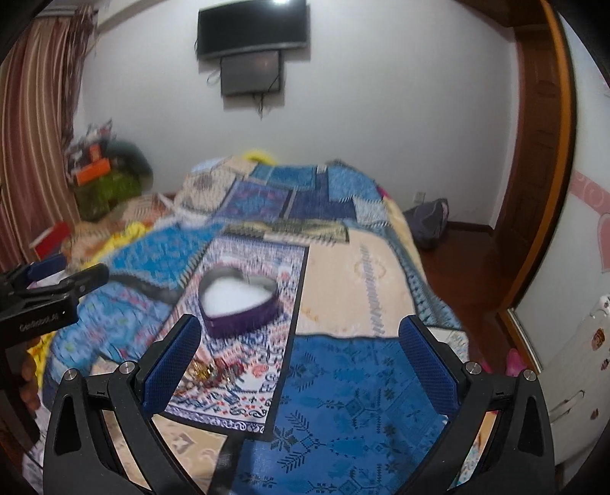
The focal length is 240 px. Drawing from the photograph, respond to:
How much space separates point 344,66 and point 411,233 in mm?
1157

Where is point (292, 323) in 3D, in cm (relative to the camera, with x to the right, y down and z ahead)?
(-0.6, 8.6, 27.1)

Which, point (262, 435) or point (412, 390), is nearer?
point (262, 435)

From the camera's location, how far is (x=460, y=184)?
1.476m

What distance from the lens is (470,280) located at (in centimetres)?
119.4

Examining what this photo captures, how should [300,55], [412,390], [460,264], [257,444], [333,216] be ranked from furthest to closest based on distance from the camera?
[460,264] → [300,55] → [333,216] → [412,390] → [257,444]

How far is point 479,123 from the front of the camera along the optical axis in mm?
1166

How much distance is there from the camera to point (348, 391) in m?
0.177

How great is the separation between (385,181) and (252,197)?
1.173 m

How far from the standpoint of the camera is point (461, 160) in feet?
4.478

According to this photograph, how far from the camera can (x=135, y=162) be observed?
1373 mm

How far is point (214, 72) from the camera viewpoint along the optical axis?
116.5cm

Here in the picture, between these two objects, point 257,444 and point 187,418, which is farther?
point 187,418

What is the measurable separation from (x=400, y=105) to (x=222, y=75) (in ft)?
3.834

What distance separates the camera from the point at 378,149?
141.8cm

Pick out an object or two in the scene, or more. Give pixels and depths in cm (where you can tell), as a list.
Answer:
- TV (251, 28)
- purple heart-shaped box (239, 300): 26.8 cm
- bed (343, 380): 18.9 cm

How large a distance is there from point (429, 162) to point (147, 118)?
7.006 feet

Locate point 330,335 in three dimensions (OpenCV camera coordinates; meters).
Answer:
(0.038, 0.095, 0.252)
